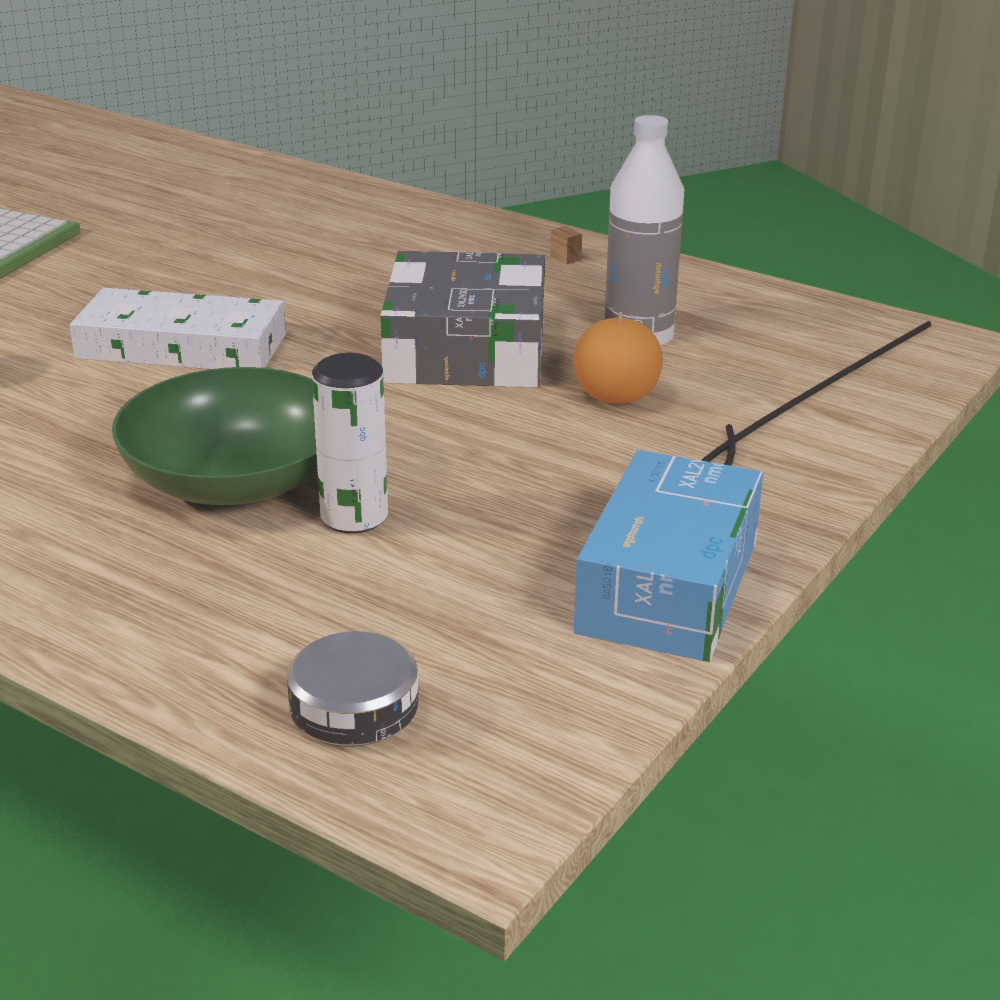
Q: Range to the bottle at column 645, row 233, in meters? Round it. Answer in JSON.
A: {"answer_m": 1.5}
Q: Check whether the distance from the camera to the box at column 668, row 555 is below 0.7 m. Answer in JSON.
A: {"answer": false}
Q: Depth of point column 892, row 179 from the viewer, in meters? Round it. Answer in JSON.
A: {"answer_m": 4.1}
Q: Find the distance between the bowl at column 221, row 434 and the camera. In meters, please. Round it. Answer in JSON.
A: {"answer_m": 1.3}
